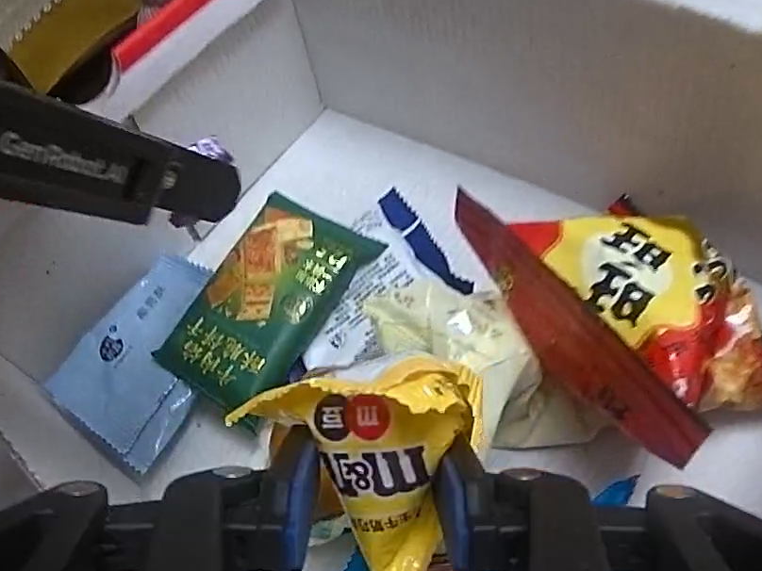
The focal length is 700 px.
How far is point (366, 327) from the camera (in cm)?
25.8
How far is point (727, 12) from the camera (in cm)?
35.2
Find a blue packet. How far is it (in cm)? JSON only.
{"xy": [127, 404], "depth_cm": 25.3}
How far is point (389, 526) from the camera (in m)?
0.13
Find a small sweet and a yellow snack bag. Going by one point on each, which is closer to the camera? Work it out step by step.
Small sweet: pixel (274, 289), depth ≈ 25.9 cm
Yellow snack bag: pixel (384, 421), depth ≈ 12.3 cm
Depths: 12.3 < 25.9
Closer: yellow snack bag
